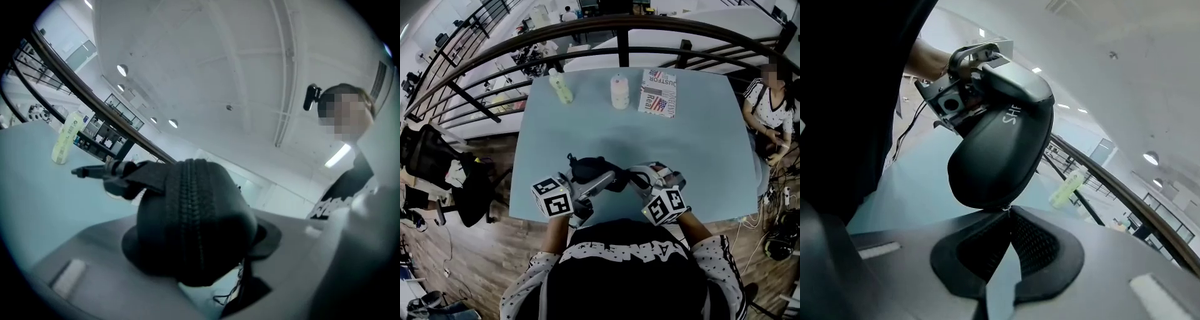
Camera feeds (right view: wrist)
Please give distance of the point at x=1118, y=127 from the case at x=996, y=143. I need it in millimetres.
approx. 5035mm
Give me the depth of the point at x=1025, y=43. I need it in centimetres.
approx. 211.5cm
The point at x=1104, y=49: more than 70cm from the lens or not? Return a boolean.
true
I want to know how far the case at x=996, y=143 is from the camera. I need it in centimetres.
approx. 9.5cm
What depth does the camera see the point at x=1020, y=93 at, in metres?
approx. 0.092m
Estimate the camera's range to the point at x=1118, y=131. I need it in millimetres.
approx. 3188mm
